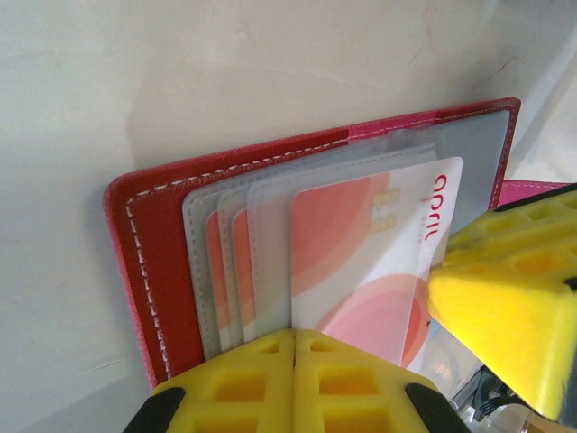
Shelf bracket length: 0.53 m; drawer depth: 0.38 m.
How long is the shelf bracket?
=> 0.53 m
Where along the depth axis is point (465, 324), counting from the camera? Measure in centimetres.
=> 10.1 cm.
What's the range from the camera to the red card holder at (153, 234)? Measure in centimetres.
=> 6.3 cm.
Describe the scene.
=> An open red holder with white stitching and clear plastic sleeves lies on a pale surface. White cards with orange and pink designs sit in the sleeves, and yellow gripper fingers reach in from the bottom and right.
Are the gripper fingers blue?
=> No, they're yellow.
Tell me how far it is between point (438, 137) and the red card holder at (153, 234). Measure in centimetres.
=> 9.3 cm.
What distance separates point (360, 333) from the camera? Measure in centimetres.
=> 10.9 cm.
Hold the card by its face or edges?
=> Edges
